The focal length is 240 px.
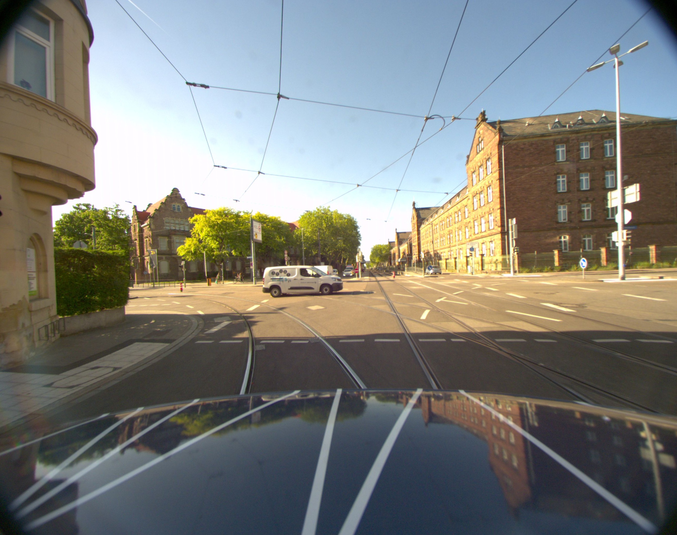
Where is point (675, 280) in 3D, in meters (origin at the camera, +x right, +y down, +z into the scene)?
(19.75, 0.63, 14.01)

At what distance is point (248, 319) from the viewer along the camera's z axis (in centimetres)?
855

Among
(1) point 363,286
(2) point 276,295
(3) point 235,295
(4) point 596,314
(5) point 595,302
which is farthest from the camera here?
(1) point 363,286

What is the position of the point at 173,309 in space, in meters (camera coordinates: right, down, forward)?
(-8.58, 2.01, 12.24)

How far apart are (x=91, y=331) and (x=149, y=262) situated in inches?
1855

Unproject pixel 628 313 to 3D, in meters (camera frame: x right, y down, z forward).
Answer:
(8.56, 1.28, 7.04)

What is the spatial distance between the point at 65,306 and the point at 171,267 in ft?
175

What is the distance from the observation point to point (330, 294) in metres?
13.5

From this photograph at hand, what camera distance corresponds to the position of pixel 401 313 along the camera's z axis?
8.11 metres

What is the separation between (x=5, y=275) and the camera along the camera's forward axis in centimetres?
427

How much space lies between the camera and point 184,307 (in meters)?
12.7

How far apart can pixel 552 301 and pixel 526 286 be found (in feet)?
20.0

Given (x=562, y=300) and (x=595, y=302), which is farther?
(x=562, y=300)

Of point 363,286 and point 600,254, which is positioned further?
point 600,254

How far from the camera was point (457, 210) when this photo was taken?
4816 centimetres

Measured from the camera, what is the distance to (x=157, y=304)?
14.3 meters

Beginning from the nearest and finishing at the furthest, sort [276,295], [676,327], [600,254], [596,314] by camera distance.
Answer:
[676,327]
[596,314]
[276,295]
[600,254]

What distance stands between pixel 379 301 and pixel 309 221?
152ft

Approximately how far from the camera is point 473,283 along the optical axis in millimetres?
18045

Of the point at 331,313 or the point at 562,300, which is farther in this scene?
the point at 562,300

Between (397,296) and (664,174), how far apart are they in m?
41.4

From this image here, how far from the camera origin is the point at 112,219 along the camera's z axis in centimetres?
4689

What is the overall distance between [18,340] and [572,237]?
4344 centimetres
